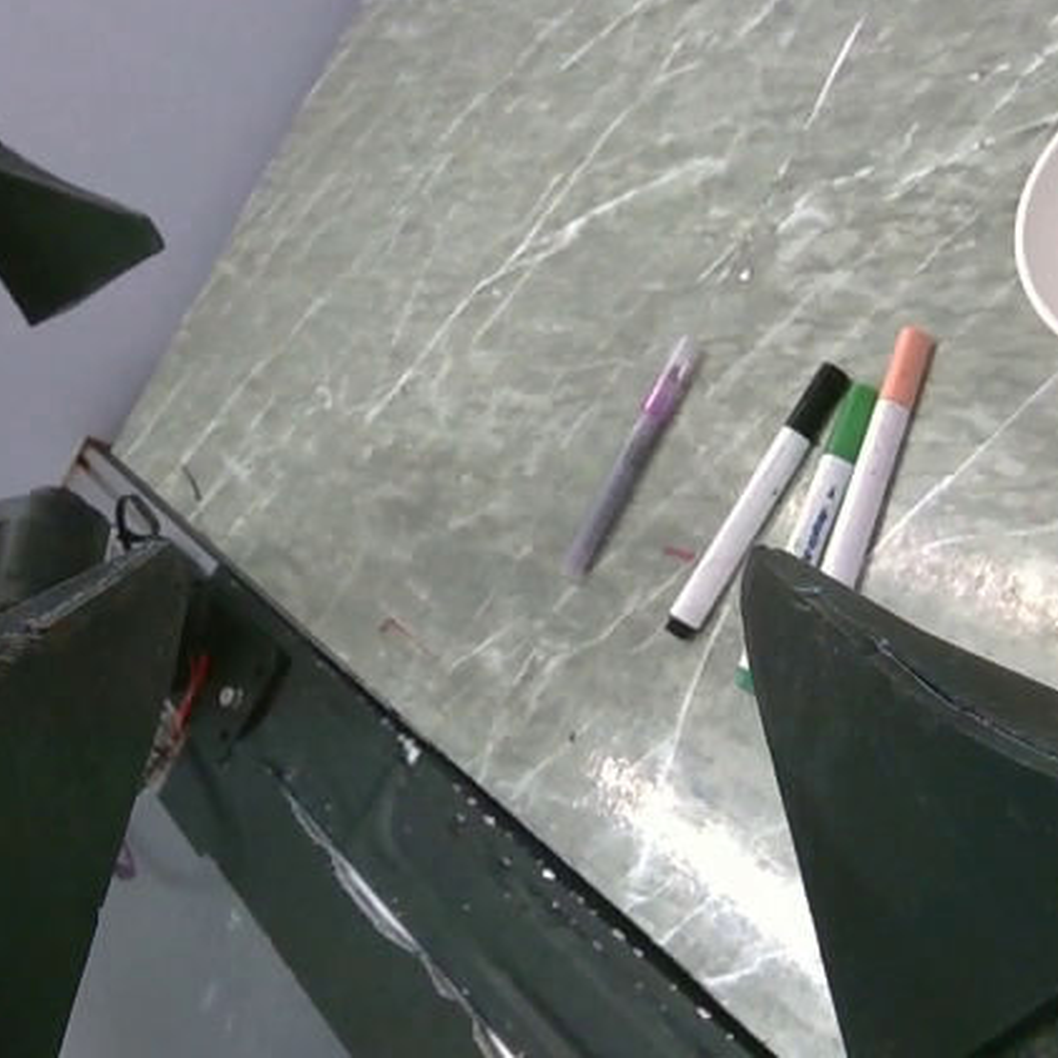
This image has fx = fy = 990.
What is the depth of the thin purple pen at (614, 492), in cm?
44.6
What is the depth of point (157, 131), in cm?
79.2
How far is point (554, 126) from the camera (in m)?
0.578
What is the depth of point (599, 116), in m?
0.555
